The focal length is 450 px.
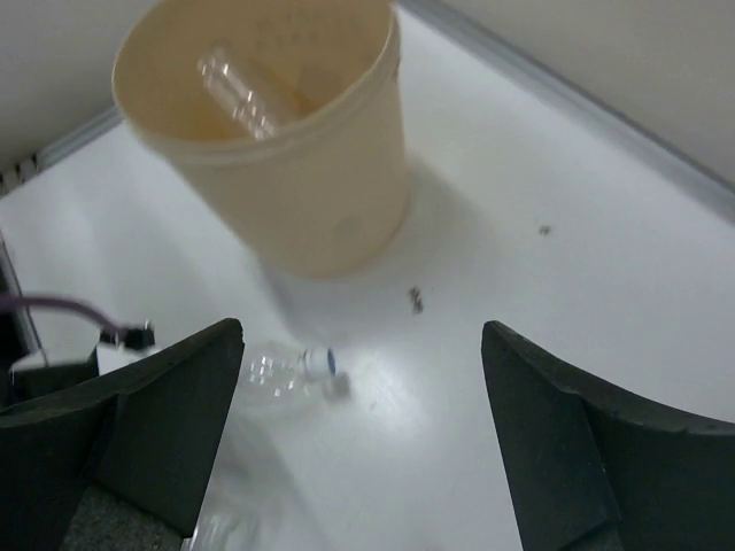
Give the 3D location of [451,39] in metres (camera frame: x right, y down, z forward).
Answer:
(0.113, -0.354, 0.681)

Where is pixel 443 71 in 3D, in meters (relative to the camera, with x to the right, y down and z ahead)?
(0.096, -0.292, 0.653)

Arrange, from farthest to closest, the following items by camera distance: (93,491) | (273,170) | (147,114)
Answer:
(147,114)
(273,170)
(93,491)

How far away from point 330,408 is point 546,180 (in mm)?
365

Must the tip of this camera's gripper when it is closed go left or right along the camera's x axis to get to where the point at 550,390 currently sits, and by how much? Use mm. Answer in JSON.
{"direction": "right", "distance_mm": 40}

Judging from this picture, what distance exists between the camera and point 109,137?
704 millimetres

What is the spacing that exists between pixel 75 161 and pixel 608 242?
0.764m

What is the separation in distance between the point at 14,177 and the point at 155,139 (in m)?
0.580

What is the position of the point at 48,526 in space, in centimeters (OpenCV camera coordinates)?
(-5.0, 3.8, 6.7)

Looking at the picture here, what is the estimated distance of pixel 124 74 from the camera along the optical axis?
0.376m

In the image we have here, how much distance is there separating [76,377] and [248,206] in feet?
0.620

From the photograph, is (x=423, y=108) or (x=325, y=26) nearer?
(x=325, y=26)

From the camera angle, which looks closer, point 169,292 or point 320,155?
point 320,155

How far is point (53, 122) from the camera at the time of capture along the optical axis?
28.67 inches

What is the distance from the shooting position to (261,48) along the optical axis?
1.572ft

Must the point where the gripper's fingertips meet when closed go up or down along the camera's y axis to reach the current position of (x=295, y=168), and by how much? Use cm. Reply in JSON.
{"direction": "up", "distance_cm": 9.7}

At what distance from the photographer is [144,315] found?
54.7 centimetres

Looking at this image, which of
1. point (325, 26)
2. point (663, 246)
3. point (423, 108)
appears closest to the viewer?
point (325, 26)

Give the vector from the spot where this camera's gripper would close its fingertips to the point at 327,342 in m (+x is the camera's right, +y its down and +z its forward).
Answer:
(-0.049, 0.058, 0.345)

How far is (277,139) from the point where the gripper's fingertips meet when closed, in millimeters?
205

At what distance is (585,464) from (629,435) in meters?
0.016

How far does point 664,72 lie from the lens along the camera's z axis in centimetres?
48.7

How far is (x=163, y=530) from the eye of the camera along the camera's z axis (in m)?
0.098

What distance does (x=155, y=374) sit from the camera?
9.5cm

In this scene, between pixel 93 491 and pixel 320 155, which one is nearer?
pixel 93 491

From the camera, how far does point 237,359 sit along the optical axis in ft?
0.479

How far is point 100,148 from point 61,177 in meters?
0.071
